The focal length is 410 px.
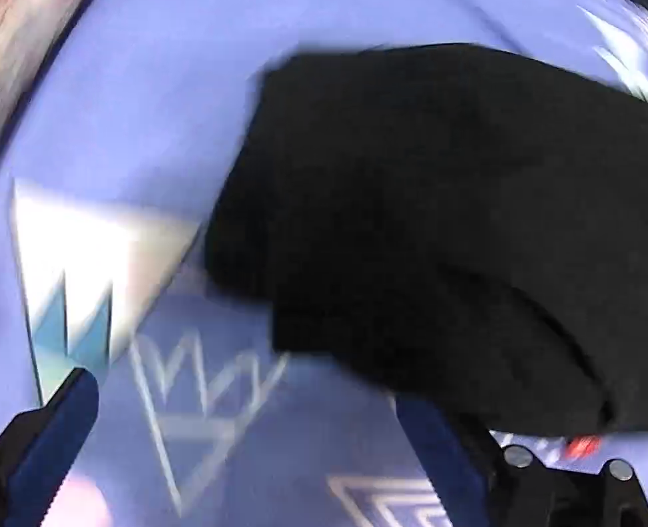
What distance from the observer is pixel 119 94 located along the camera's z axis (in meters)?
0.164

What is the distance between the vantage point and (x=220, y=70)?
181mm

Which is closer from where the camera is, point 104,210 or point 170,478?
point 170,478

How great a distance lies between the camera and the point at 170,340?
143mm

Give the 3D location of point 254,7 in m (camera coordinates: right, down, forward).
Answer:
(-0.033, -0.146, 0.199)

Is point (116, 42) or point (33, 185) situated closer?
point (33, 185)

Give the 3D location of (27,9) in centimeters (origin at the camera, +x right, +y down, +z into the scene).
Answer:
(-12.5, -11.6, 12.0)

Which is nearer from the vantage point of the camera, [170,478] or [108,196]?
[170,478]

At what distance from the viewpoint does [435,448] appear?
0.093 metres

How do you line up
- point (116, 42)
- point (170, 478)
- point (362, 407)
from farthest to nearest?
point (116, 42) > point (362, 407) > point (170, 478)

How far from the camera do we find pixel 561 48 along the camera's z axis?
24.5 cm

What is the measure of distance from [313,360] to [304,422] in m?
0.023

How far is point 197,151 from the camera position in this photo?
16.7 cm

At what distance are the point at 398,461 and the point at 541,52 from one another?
0.906 ft

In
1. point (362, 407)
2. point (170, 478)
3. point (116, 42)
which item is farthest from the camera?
point (116, 42)

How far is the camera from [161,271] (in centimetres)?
15.0

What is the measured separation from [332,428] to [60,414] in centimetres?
9.3

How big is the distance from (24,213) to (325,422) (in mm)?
149

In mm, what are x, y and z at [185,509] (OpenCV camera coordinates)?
(-45, 87, 119)

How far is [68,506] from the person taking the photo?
0.111 metres

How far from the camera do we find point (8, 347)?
0.125 meters

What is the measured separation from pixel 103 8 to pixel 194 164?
0.120 metres

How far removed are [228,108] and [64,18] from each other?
0.107m
